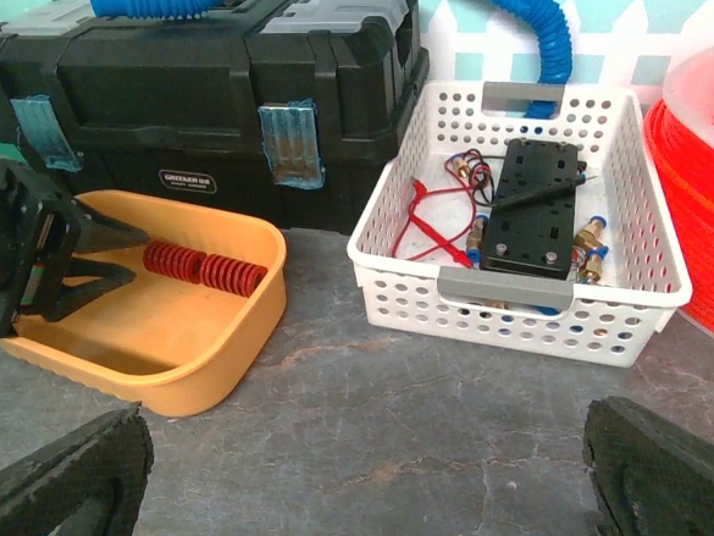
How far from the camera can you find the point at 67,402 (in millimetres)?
343

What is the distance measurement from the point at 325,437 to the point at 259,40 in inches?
11.35

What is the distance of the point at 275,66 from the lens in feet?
1.13

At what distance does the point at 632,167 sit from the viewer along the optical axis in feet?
1.29

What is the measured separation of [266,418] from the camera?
323mm

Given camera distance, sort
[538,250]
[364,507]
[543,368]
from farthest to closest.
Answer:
[538,250]
[543,368]
[364,507]

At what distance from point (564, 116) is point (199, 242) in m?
0.38

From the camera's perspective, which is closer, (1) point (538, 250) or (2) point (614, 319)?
(2) point (614, 319)

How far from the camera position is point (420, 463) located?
29.3cm

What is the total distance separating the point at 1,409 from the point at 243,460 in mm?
195

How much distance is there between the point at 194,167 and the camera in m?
0.43

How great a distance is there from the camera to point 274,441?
311mm

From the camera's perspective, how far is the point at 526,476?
0.28 metres

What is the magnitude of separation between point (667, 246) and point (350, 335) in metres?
0.22

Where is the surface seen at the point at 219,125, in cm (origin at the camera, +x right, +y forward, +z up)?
(-11.4, 38.7, 11.7)

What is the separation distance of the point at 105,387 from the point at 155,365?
0.04 metres

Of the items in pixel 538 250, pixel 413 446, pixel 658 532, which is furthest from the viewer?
pixel 538 250

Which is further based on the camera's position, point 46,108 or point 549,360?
point 46,108

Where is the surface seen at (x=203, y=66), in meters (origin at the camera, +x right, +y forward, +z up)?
(-0.116, 0.354, 0.152)

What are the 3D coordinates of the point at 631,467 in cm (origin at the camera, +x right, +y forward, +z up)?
(4.6, 7.9, -3.3)

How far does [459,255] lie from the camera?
1.348 ft

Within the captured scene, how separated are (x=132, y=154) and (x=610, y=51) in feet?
1.53

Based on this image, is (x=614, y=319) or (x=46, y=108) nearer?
(x=614, y=319)
